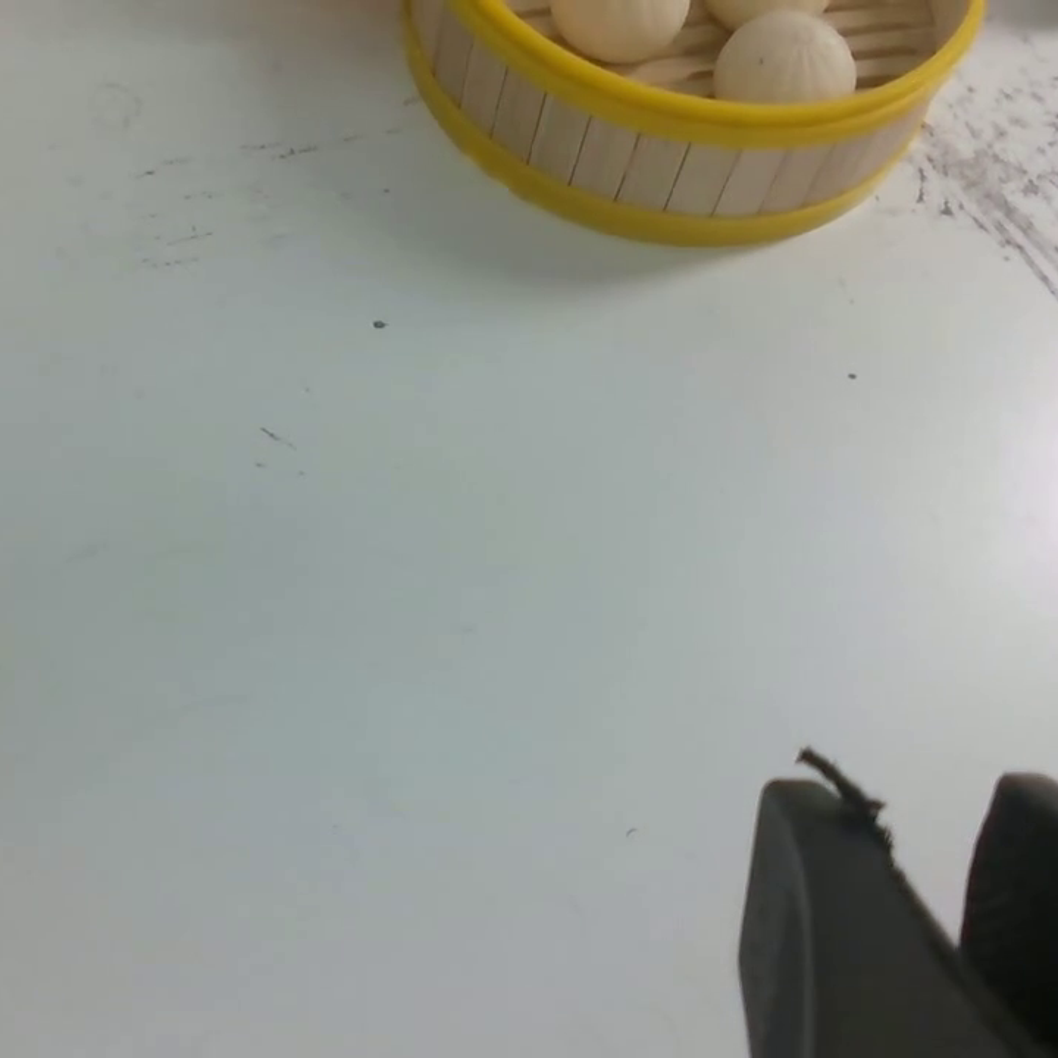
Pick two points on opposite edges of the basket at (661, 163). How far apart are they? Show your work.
True span: about 18.1 cm
Opposite edges: (440, 122), (920, 122)
Apparent span = 920 - 440 = 480 px
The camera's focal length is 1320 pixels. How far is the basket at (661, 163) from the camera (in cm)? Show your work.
Depth = focal length * true span / apparent span = 1320 * 18.1 / 480 = 49.8 cm
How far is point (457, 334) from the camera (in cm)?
48.8
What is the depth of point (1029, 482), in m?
0.483
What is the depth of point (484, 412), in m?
0.474
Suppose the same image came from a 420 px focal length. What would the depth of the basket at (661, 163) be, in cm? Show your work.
Depth = focal length * true span / apparent span = 420 * 18.1 / 480 = 15.8 cm
